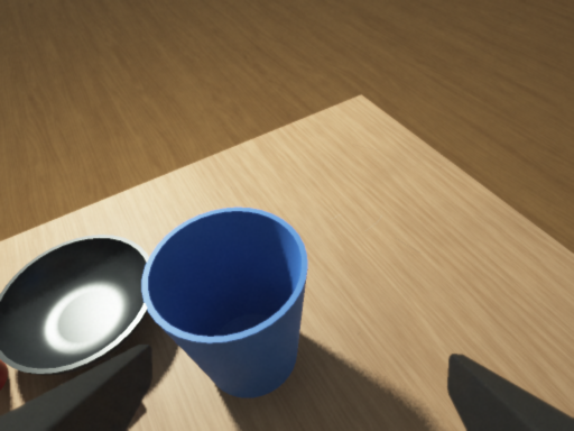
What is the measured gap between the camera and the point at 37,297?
13.12 inches

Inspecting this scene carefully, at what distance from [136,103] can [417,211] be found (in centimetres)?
165.6

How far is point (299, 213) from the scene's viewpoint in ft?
1.251

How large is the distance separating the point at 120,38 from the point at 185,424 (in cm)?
231.1

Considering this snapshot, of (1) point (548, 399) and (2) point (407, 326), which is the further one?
(2) point (407, 326)

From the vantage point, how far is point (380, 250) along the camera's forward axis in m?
0.347

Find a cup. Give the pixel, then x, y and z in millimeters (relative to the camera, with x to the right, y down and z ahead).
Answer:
(231,295), at (-36, 52, 301)

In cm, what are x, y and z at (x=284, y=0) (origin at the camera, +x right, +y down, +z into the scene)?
(-1.4, -108.8, 236.2)

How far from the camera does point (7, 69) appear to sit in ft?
6.984

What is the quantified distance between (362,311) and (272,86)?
62.78 inches

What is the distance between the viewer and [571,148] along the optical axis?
139.9 centimetres

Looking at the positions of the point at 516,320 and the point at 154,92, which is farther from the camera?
the point at 154,92

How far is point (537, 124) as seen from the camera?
1.494m

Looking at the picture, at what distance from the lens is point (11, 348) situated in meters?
0.298

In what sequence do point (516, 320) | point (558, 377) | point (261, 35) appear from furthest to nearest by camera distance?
1. point (261, 35)
2. point (516, 320)
3. point (558, 377)

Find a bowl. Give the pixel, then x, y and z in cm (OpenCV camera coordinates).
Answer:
(73, 305), at (-15.3, 6.5, 33.4)

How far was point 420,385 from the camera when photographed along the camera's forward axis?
10.83 inches

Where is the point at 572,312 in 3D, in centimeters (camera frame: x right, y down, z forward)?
(18.2, 6.2, 29.8)

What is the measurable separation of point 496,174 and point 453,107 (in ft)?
1.162
